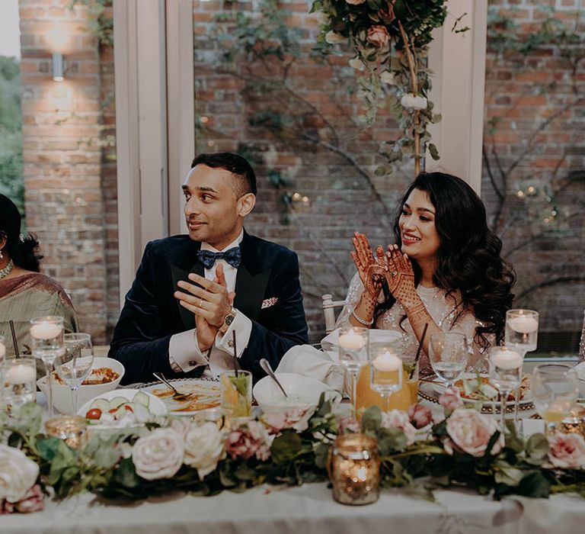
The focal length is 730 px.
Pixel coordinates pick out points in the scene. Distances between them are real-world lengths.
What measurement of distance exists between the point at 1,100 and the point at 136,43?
0.61 m

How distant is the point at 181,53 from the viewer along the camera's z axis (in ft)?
9.96

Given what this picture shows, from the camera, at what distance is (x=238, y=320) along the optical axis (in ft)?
7.22

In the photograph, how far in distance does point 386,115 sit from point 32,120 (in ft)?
4.88

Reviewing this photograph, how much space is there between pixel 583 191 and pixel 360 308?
1344 millimetres

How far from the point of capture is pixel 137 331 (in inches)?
93.2

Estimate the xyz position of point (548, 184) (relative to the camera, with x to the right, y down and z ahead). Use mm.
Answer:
(1112, -355, 3174)

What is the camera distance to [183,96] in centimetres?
307

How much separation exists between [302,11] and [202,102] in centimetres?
56

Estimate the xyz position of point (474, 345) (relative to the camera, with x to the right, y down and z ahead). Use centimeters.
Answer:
(58, 25, 234)

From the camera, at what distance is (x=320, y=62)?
10.2ft

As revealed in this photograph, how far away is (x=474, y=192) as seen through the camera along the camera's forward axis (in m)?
2.50

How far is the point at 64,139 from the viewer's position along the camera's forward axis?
120 inches

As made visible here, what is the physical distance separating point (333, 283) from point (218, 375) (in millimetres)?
1152

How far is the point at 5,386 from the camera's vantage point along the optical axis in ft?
5.04

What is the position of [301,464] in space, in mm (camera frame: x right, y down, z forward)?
(16, 357, 1327)

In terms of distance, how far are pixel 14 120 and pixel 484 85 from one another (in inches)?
77.8

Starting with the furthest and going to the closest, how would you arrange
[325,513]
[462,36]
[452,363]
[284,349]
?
[462,36] → [284,349] → [452,363] → [325,513]

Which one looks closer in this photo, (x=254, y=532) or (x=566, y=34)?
(x=254, y=532)

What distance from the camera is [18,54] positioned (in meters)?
3.00

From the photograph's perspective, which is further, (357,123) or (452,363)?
(357,123)

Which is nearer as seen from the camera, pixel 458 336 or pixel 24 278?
pixel 458 336

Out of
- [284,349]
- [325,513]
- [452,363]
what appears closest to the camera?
[325,513]
